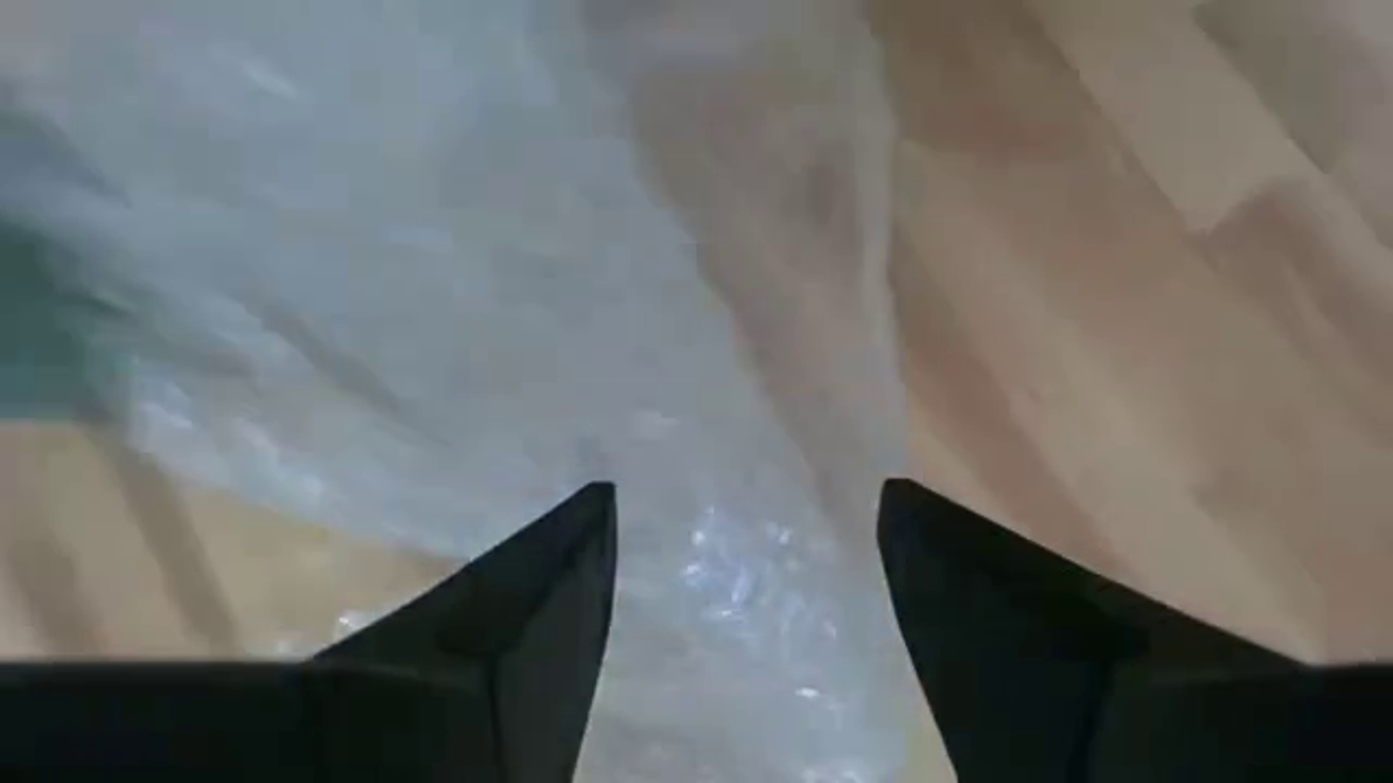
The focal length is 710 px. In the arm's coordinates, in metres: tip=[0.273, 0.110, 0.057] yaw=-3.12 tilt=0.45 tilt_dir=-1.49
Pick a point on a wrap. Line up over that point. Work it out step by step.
Wrap: at (738, 283)
Going straight down, the gripper lands at: (747, 492)
Error right in the picture ≈ -0.002 m
Error up in the picture ≈ 0.055 m
Picture right, in the arm's axes = (cos(yaw), sin(yaw)) = (cos(-3.12), sin(-3.12)) = (-1.000, -0.022)
Picture up, in the arm's axes = (-sin(yaw), cos(yaw)) = (0.022, -1.000)
Move = error right * picture right + error up * picture up = -0.002 * (-1.000, -0.022) + 0.055 * (0.022, -1.000) = (0.003, -0.055) m
Goal = tip + move = (0.273, 0.110) + (0.003, -0.055) = (0.276, 0.055) m
Length of the move = sqrt(0.003^2 + (-0.055)^2) = 0.055 m
Already lined up (within 0.02 m)? 0.055 >= 0.02, so no
